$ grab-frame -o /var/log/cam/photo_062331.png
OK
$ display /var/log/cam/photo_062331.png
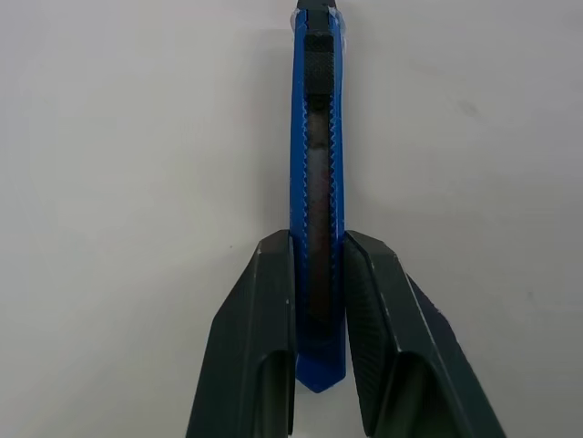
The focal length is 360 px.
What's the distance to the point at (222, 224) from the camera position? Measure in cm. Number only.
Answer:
10.2
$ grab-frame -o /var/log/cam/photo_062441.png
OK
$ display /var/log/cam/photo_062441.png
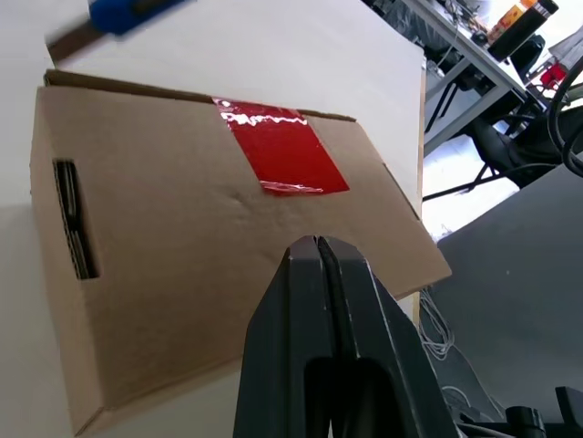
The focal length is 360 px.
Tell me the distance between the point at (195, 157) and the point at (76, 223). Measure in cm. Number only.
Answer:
4.0
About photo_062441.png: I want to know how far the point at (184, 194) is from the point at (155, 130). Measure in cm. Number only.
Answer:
2.4
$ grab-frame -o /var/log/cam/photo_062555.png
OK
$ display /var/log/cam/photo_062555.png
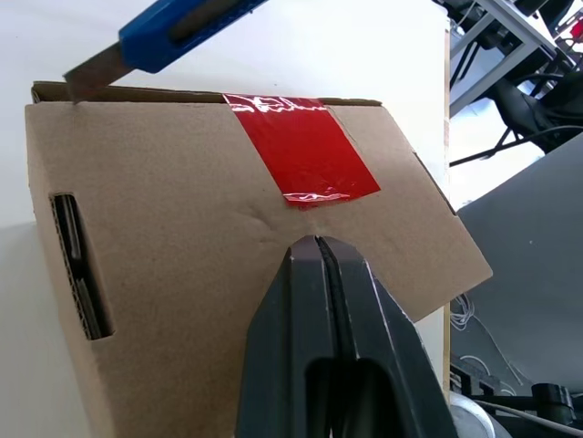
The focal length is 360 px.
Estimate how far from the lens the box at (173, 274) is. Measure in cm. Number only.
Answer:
8.8
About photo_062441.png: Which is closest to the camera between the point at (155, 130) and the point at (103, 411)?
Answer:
point at (103, 411)
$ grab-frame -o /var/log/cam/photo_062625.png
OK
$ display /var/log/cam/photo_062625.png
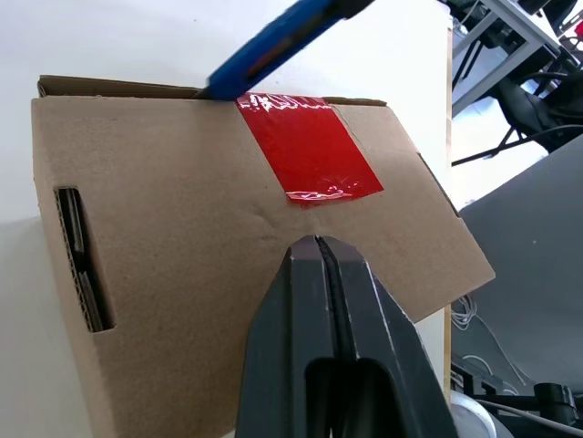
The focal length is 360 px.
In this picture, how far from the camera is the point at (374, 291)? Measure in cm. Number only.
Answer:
6.7
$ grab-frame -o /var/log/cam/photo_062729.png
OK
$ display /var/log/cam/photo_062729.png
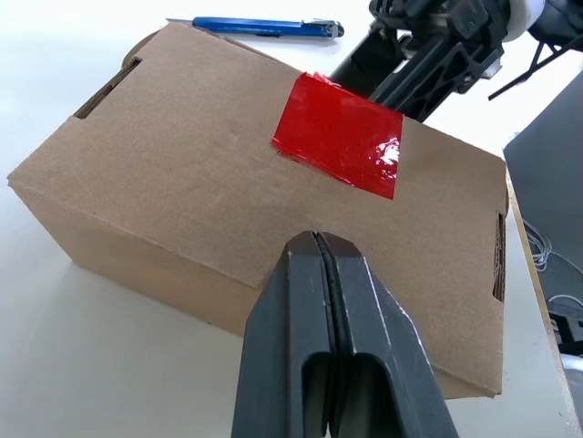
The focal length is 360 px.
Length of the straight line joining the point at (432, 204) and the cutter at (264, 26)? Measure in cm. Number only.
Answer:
21.8
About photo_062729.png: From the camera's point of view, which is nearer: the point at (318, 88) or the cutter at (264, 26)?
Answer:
point at (318, 88)
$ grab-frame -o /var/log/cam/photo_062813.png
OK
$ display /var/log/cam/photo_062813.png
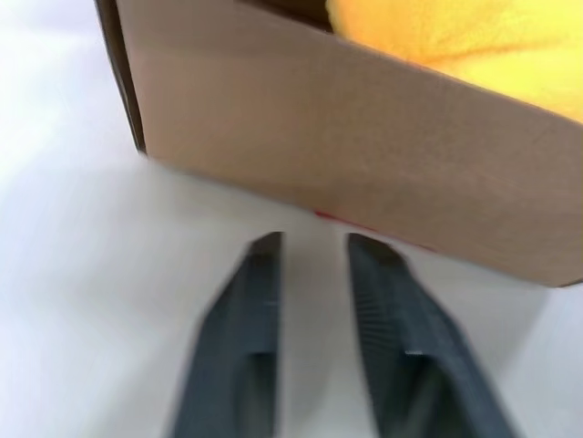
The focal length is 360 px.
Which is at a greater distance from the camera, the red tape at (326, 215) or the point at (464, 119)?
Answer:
red tape at (326, 215)
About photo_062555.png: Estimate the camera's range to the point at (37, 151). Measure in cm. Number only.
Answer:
8.7
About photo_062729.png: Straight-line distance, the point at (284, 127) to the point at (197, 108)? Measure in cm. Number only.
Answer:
2.9
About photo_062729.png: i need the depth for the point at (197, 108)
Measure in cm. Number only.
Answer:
11.8
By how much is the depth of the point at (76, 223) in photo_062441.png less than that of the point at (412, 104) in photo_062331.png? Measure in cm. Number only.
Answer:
2.9
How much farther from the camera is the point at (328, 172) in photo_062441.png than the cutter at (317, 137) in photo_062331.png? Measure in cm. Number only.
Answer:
4.8
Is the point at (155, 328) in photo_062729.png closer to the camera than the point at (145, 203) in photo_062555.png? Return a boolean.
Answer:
False
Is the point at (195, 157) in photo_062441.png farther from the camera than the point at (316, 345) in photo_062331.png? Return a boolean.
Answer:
True
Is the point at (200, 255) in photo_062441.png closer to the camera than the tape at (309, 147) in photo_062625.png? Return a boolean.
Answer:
True
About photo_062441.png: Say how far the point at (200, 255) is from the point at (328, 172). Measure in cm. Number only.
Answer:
7.1
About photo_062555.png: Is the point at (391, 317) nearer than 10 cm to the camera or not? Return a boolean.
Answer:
True
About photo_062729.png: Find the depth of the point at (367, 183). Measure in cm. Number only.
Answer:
11.9
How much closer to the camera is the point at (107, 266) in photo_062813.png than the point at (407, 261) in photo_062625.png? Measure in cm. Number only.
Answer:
3.0
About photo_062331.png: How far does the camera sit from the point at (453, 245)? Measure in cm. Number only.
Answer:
9.9
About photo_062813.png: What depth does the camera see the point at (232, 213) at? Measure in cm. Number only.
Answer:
10.4
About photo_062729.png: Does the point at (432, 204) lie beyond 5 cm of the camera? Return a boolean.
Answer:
True
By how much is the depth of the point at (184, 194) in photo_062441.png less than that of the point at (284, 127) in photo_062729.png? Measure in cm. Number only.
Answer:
2.3
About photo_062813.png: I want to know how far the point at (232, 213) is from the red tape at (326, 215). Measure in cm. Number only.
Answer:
2.8
